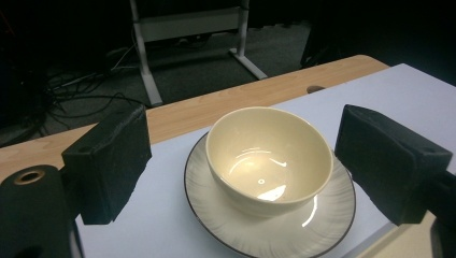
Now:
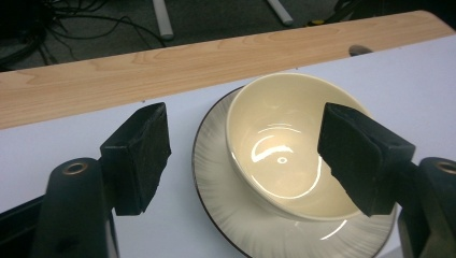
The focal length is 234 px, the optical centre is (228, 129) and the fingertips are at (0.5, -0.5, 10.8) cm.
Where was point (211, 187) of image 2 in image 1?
[202, 205]
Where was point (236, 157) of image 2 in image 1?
[219, 174]
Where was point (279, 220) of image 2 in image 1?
[262, 225]
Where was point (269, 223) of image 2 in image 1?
[254, 228]
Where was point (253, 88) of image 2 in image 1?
[225, 120]
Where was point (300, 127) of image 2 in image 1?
[269, 148]
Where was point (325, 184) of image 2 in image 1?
[295, 186]
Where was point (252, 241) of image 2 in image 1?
[241, 243]
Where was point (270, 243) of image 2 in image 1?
[257, 244]
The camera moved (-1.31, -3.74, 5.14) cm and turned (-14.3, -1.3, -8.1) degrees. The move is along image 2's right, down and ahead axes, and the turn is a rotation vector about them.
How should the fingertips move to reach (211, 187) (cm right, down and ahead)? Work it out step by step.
Match in image 1: (202, 205)
Lens distortion: small
Without the rotation = (202, 205) rotated by (14.3, 1.3, 8.1) degrees = (202, 140)
Shift in y = 140 - 187 = -47 px
Pixels from centre = 140 - 129 = 11 px
Depth = (focal length * move down - pixels from centre * move ahead) / shift = (234 * (-3.74) - 11 * 5.14) / (-47) = (-875.16 - 56.54) / (-47) = -931.7 / (-47) = 19.8 cm
Right of the camera = (x - centre x) * depth / focal length = (211 - 228) * 19.8 / 234 = -1.4 cm
Down from the camera = (y - centre y) * depth / focal length = (187 - 129) * 19.8 / 234 = 4.9 cm
From the fingertips = (right, down, depth) - fingertips = (-1.4, 4.9, 19.8) - (0.5, -0.5, 10.8) = (-1.9, 5.4, 9.0) cm
Between the fingers? no
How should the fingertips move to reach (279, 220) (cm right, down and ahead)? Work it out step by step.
Match in image 1: (262, 225)
Lens distortion: small
Without the rotation = (262, 225) rotated by (14.3, 1.3, 8.1) degrees = (256, 166)
Shift in y = 166 - 220 = -54 px
Pixels from centre = 166 - 129 = 37 px
Depth = (focal length * move down - pixels from centre * move ahead) / shift = (234 * (-3.74) - 37 * 5.14) / (-54) = (-875.16 - 190.18) / (-54) = -1065.34 / (-54) = 19.7 cm
Right of the camera = (x - centre x) * depth / focal length = (279 - 228) * 19.7 / 234 = 4.3 cm
Down from the camera = (y - centre y) * depth / focal length = (220 - 129) * 19.7 / 234 = 7.7 cm
From the fingertips = (right, down, depth) - fingertips = (4.3, 7.7, 19.7) - (0.5, -0.5, 10.8) = (3.8, 8.2, 8.9) cm
Between the fingers? no
